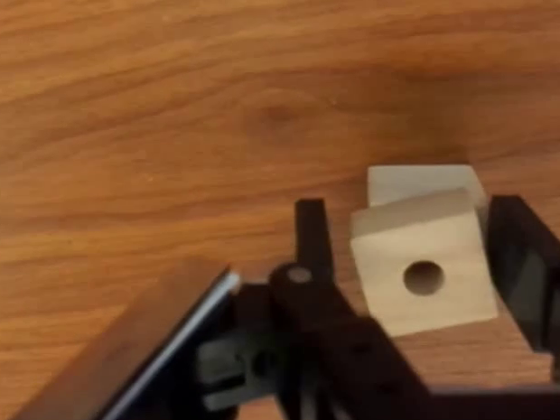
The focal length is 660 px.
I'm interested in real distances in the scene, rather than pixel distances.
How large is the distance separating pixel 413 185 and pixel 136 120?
0.273ft

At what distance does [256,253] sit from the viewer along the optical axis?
208 mm

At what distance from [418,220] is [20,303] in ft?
0.476

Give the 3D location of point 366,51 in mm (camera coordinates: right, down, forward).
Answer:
(24, -43, 179)

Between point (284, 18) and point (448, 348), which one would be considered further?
point (448, 348)

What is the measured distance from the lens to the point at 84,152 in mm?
204

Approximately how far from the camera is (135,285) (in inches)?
8.66

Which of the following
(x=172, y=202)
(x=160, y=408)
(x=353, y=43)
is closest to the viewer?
(x=160, y=408)

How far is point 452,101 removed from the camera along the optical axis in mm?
180

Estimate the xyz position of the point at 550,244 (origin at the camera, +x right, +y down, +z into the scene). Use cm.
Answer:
(5.7, 0.7, 13.8)

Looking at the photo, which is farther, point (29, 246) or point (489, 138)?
point (29, 246)

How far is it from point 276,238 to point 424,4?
8.2cm

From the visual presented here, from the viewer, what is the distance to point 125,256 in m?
0.216

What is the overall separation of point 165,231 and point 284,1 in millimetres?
81

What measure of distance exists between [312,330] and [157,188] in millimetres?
114

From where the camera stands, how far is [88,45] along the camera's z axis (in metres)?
0.190

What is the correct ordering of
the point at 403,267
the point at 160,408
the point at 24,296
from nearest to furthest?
the point at 160,408 < the point at 403,267 < the point at 24,296

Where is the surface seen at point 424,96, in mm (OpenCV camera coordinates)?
(40, -32, 181)

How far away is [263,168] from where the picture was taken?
19.7cm

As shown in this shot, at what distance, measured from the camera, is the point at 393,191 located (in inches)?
7.10

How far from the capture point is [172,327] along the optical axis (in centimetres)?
11.0

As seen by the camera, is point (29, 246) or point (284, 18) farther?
point (29, 246)

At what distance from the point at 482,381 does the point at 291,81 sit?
0.376 feet
